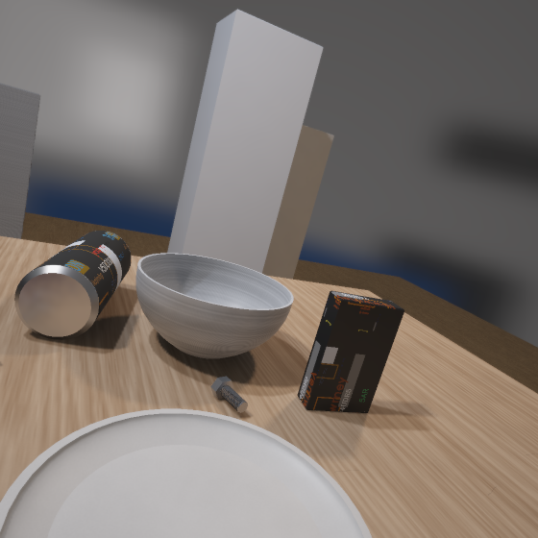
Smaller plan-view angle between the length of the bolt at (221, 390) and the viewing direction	44 deg
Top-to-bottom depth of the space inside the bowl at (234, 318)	2.1 inches
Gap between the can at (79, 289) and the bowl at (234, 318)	0.8 inches
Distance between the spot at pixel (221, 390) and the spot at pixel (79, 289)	4.5 inches
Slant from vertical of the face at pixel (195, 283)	25 deg
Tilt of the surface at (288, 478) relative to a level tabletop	21 deg
